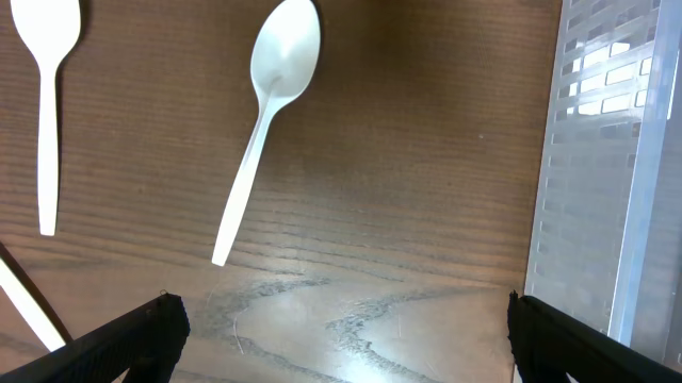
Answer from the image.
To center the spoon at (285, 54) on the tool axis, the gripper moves 1.4 inches left and 2.2 inches up.
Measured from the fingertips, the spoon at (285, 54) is 6.4 inches away.
